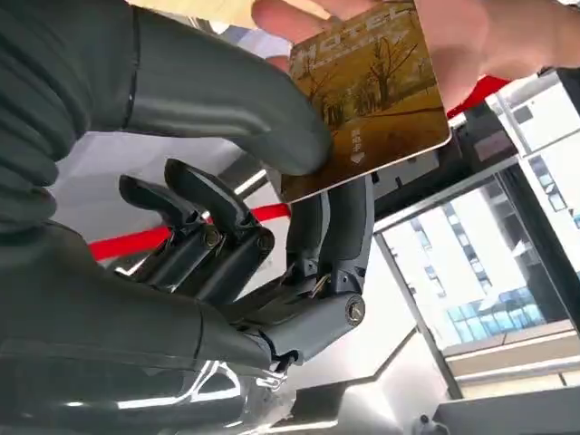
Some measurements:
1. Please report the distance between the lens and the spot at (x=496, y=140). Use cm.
It's about 85.6 cm away.
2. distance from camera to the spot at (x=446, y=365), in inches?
Somewhere near 147.0 in.
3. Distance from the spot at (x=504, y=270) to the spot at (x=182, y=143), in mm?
approx 3006 mm
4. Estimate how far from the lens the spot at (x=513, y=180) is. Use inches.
Somewhere near 117.5 in.
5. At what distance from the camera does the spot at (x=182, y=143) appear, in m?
Depth: 2.650 m.
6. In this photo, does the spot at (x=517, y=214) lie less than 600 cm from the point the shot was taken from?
Yes.
